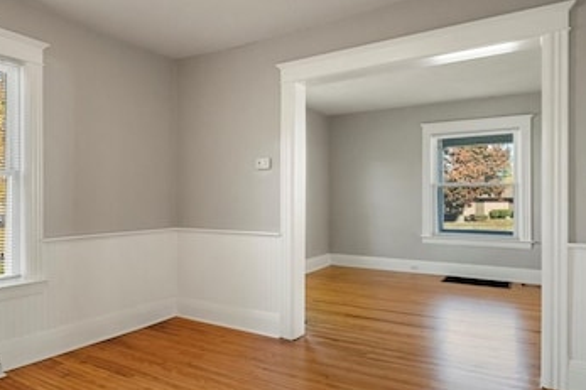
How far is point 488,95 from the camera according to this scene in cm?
653

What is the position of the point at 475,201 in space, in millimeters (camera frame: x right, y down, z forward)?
(2667, 121, 6925)

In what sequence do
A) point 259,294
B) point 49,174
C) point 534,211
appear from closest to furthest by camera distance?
1. point 49,174
2. point 259,294
3. point 534,211

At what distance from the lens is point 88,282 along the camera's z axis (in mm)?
3341

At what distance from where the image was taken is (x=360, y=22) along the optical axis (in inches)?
138

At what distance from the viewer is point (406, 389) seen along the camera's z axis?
2.78 m

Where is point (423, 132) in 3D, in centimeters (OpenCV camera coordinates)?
(194, -96, 706)

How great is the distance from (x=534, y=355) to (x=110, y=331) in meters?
3.38

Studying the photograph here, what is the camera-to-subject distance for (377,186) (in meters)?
7.42

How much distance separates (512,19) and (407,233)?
4.55 meters

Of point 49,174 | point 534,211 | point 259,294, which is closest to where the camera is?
point 49,174

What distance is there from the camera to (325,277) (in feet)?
21.5

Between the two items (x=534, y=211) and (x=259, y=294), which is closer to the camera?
(x=259, y=294)

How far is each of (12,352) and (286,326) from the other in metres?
2.15

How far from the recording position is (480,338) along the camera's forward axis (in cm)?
386

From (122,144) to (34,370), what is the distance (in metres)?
1.98

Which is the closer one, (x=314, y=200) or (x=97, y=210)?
(x=97, y=210)

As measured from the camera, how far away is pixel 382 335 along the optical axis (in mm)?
3868

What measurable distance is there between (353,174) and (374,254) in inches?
54.9

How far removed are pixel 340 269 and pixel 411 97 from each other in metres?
2.93

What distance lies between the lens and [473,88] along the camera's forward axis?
6.09 meters

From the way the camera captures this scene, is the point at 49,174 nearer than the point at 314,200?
Yes

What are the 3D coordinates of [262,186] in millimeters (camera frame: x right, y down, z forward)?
(-311, -71, 3890)
